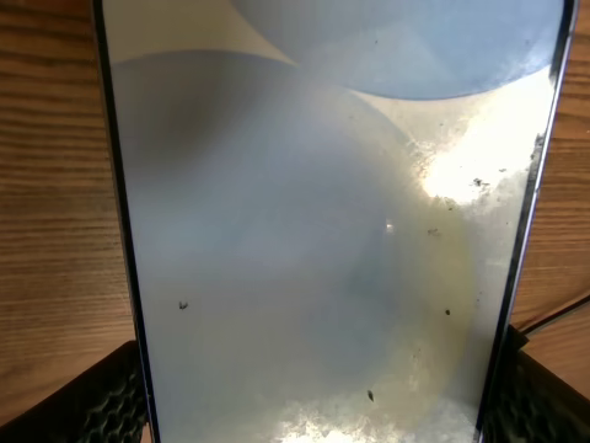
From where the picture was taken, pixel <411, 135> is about 6.5 centimeters away.
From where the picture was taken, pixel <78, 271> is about 16.0 centimeters away.
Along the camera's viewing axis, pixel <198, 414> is 8.0 centimeters out.
